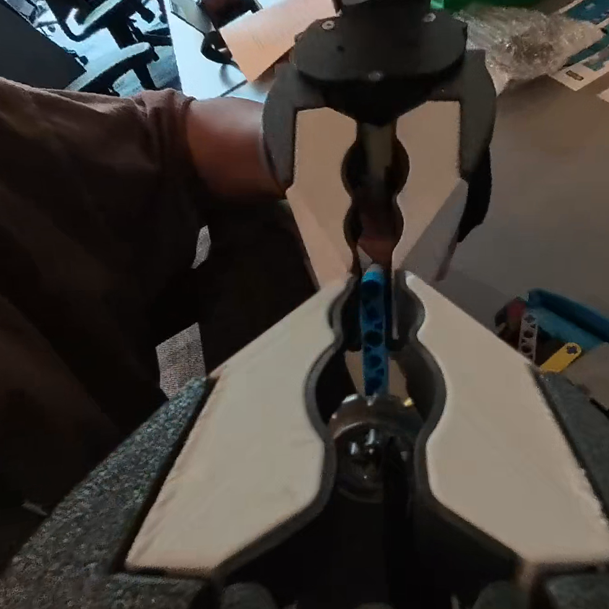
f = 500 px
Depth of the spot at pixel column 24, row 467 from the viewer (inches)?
12.7 in
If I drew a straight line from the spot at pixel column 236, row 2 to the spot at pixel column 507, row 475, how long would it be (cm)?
124.9 cm
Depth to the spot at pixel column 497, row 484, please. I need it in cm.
6.9 cm
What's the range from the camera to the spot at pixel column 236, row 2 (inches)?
44.0 in
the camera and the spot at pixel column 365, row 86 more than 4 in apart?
Yes
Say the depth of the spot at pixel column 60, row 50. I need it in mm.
1503 mm
